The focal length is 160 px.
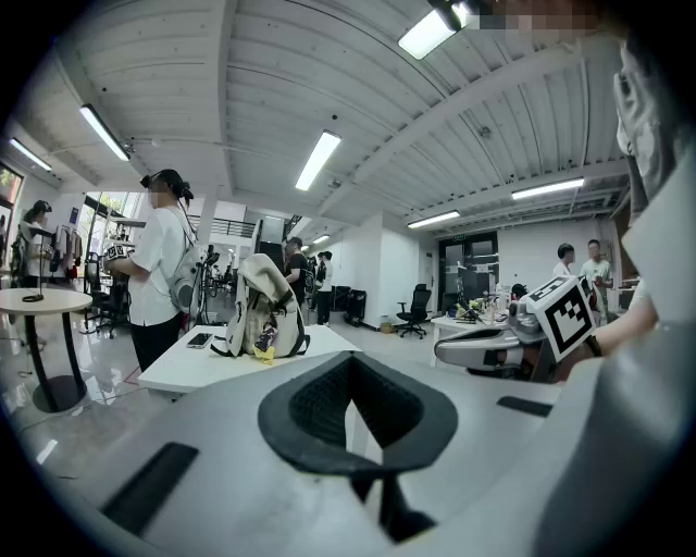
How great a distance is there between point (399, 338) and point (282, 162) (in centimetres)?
375.9

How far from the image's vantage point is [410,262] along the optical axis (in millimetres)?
4122

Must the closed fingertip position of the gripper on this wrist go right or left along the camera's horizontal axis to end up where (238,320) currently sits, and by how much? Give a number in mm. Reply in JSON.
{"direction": "left", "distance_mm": 407}

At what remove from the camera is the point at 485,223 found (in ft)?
11.057

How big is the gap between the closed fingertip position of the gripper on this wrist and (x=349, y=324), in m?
4.011

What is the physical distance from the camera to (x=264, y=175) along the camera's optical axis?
2.515 meters

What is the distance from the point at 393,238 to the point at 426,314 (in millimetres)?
1899

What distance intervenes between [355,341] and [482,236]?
4.385 meters

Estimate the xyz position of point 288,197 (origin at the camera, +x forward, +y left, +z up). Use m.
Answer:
(3.336, 1.346, 1.714)

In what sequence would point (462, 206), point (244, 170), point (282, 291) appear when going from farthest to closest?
point (462, 206) > point (244, 170) > point (282, 291)

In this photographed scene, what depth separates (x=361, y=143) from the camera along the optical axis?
5.821 feet

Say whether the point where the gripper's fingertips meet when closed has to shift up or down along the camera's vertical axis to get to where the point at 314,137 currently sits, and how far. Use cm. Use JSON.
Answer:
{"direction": "up", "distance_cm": 179.0}

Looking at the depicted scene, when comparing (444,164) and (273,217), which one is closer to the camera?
(444,164)

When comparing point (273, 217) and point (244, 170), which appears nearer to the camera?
point (244, 170)

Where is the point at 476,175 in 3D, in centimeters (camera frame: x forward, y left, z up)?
(196.9, -200.3, 155.7)

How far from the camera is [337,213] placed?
402.4cm

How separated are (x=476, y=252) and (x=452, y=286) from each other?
48.26 inches

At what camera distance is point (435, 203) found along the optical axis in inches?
122.91

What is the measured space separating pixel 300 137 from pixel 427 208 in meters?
2.917

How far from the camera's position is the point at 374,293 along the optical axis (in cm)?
364.6

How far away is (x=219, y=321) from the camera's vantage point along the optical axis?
268.0 centimetres

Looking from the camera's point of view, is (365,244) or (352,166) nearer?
(352,166)

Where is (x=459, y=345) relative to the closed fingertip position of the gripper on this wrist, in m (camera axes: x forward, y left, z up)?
(0.061, -0.127, -0.034)

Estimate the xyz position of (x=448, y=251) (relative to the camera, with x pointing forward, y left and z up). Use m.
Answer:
(4.705, -3.123, 0.716)

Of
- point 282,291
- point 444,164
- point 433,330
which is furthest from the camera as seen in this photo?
point 433,330

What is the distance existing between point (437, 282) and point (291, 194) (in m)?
4.775

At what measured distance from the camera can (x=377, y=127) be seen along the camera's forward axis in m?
1.507
